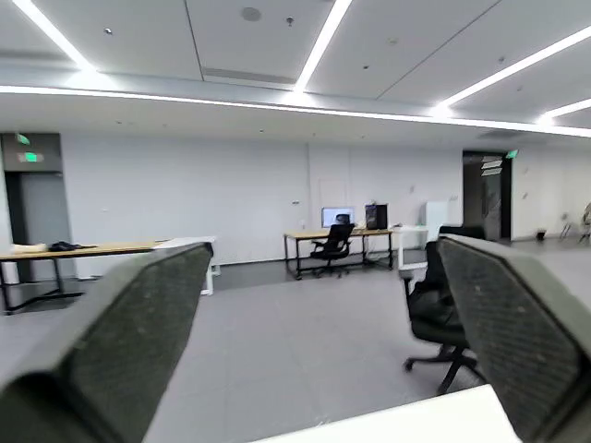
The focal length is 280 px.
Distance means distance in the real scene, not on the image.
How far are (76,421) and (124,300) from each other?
0.022 meters

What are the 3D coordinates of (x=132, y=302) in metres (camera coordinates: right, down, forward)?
(-0.037, 0.014, 0.059)

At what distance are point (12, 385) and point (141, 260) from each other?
31 millimetres

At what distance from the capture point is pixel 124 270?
6.3 centimetres

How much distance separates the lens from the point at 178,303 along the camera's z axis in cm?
7.5

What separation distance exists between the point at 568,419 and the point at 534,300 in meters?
0.023

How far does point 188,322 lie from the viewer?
8.0cm

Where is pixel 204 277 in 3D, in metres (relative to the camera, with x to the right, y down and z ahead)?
(-0.033, 0.013, 0.091)

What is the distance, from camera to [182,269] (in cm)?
7.7

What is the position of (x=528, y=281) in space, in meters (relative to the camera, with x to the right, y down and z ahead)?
(0.048, 0.010, 0.060)

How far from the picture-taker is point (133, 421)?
0.058 metres

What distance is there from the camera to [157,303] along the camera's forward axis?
67 millimetres

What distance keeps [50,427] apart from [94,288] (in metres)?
0.025

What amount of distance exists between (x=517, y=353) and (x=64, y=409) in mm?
90

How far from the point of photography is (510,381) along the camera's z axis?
6.5cm

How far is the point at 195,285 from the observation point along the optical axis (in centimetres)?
8.4

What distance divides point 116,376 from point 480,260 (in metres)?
0.087

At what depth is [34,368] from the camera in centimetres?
4.3
